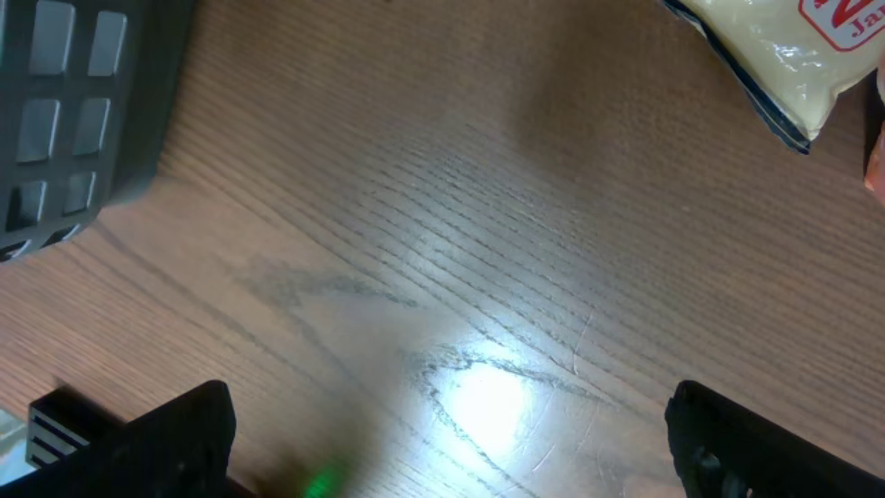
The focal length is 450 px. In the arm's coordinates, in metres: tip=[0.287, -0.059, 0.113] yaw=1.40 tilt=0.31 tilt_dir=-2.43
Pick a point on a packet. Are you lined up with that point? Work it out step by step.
Packet: at (799, 47)
Going straight down, the gripper lands at: (507, 254)
Error right in the picture ~ 0.087 m
Error up in the picture ~ 0.082 m
Picture right, in the arm's axes = (cos(yaw), sin(yaw)) = (cos(1.40), sin(1.40)) = (0.170, 0.985)
Picture up, in the arm's axes = (-sin(yaw), cos(yaw)) = (-0.985, 0.170)
Move = error right * picture right + error up * picture up = 0.087 * (0.170, 0.985) + 0.082 * (-0.985, 0.170) = (-0.066, 0.100) m
New position = tip + move = (0.287, -0.059) + (-0.066, 0.100) = (0.221, 0.041) m
Distance to move = sqrt((-0.066)**2 + 0.100**2) = 0.120 m
Lined up (within 0.02 m)? 0.120 >= 0.02, so no
